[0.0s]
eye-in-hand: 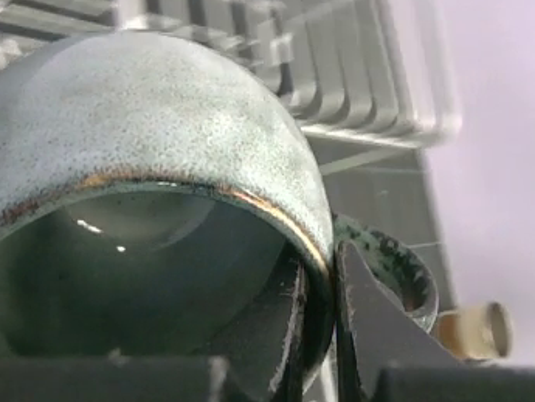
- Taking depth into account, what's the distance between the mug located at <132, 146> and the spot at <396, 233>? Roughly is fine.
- 0.74 m
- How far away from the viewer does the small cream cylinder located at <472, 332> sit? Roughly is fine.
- 0.78 m
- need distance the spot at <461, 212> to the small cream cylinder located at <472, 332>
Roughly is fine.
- 0.21 m
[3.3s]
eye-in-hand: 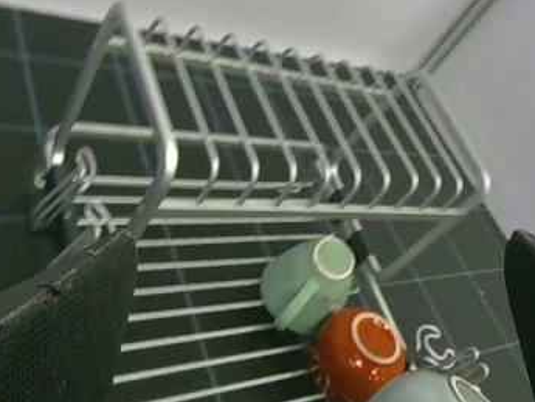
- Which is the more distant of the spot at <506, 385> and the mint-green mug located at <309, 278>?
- The spot at <506, 385>
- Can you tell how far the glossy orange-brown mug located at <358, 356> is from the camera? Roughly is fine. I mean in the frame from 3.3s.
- 0.51 m
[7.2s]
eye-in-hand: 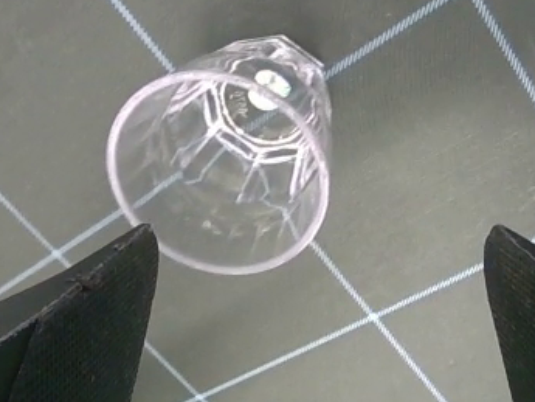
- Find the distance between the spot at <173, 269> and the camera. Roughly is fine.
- 0.29 m
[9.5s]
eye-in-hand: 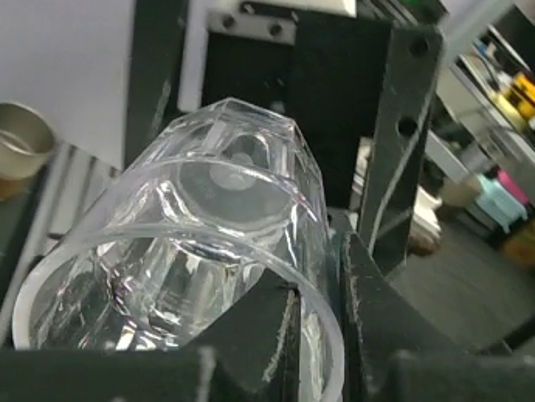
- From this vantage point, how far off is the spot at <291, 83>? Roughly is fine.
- 0.25 m
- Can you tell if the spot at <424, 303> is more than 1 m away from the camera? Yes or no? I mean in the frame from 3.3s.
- No
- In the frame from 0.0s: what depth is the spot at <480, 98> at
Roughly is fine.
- 0.90 m
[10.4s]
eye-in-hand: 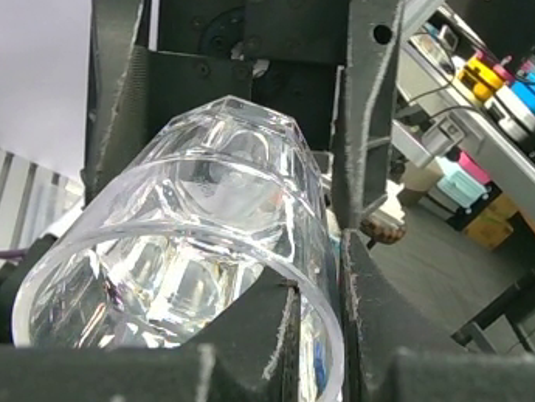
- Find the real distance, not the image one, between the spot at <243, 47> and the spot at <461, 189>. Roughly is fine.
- 4.47 m
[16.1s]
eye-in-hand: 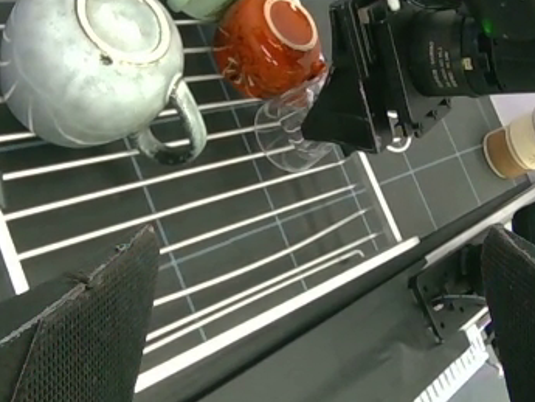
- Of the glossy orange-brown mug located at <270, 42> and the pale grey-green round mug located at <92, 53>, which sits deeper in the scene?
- The glossy orange-brown mug
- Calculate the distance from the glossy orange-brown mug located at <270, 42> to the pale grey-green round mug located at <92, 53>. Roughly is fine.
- 0.16 m
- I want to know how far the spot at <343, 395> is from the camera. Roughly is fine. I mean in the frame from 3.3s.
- 0.52 m
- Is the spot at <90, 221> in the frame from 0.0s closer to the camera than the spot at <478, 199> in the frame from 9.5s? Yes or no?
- Yes
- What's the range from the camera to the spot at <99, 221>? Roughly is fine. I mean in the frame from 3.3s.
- 0.43 m
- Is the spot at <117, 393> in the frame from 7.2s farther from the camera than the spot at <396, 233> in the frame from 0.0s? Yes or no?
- No
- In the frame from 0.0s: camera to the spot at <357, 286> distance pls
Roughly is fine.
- 0.11 m
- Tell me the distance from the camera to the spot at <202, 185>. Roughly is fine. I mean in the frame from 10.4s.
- 0.12 m
